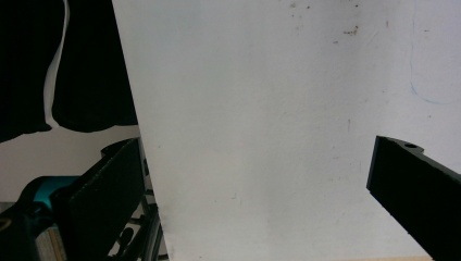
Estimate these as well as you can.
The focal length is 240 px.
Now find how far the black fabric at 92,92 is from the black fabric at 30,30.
4.0 in.
